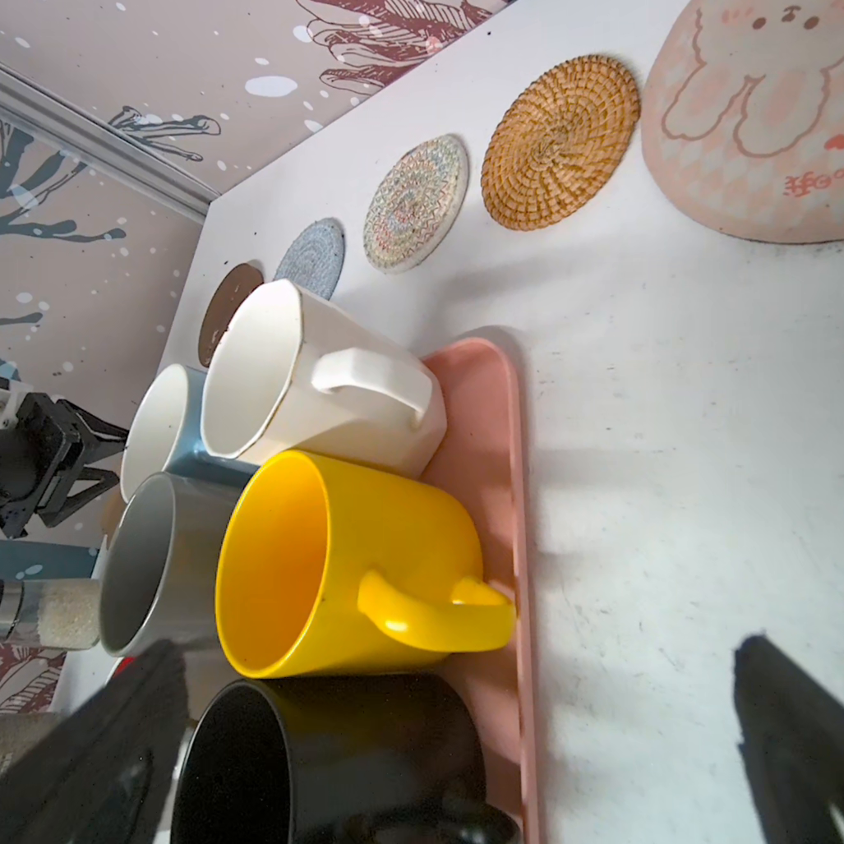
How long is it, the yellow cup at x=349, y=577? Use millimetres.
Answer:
116
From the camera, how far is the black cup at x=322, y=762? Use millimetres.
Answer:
186
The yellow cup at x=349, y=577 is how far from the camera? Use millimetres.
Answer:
200
